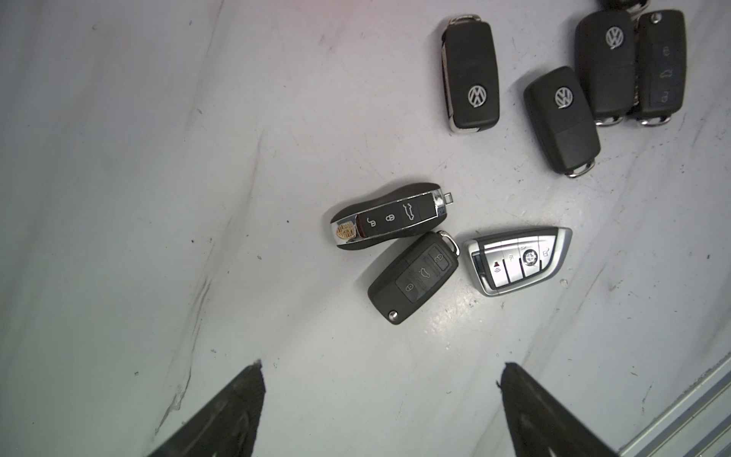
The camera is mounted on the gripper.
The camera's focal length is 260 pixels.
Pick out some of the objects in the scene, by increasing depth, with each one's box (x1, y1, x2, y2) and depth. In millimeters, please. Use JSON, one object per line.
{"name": "black car key fob", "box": [442, 15, 500, 133], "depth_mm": 163}
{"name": "black car key fob", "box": [330, 183, 453, 250], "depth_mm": 167}
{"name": "black car key fob", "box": [575, 10, 635, 126], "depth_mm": 168}
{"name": "black car key fob", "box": [524, 66, 600, 177], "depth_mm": 169}
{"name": "black car key fob", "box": [633, 10, 686, 126], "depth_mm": 169}
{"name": "black car key fob", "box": [368, 231, 460, 324], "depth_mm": 172}
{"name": "silver car key fob", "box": [465, 227, 572, 296], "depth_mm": 178}

